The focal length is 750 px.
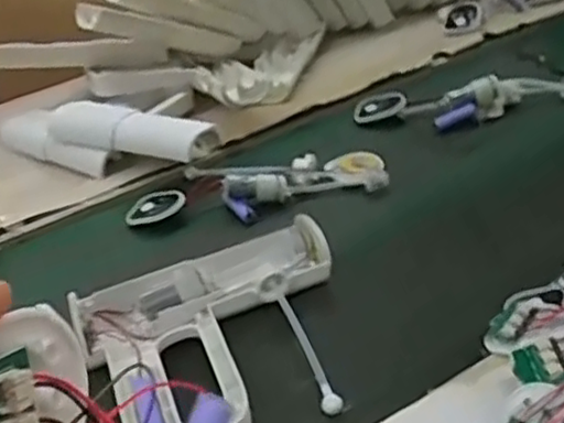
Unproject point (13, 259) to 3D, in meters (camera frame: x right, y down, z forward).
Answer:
(-0.261, 0.047, 0.731)

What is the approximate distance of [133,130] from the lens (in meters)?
0.80

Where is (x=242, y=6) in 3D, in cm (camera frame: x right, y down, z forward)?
(-5.2, -27.5, 100.4)

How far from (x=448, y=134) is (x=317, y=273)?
28.9 centimetres

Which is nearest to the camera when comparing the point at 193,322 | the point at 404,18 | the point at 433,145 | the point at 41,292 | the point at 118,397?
the point at 118,397

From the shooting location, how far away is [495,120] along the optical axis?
83.8 cm

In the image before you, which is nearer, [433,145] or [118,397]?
[118,397]

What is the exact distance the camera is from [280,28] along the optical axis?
3.332ft

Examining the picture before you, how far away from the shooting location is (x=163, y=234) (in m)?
0.74

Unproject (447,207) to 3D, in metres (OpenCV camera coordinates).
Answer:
(0.170, -0.004, 0.771)

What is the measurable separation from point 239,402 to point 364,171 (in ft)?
1.03

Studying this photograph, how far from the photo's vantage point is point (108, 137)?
2.643 ft

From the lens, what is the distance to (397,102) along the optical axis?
847 millimetres

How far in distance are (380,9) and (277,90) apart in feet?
0.78

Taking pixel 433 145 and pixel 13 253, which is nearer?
pixel 13 253

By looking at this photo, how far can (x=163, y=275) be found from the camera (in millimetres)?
624

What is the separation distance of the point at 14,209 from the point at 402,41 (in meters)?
0.55

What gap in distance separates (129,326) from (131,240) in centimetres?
14.9

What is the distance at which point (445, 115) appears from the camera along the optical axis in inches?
32.65

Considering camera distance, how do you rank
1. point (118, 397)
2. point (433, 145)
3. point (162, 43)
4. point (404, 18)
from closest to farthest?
point (118, 397) → point (433, 145) → point (162, 43) → point (404, 18)

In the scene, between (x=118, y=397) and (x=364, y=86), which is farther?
(x=364, y=86)

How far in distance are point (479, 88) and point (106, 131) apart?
16.08 inches

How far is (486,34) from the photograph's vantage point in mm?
972
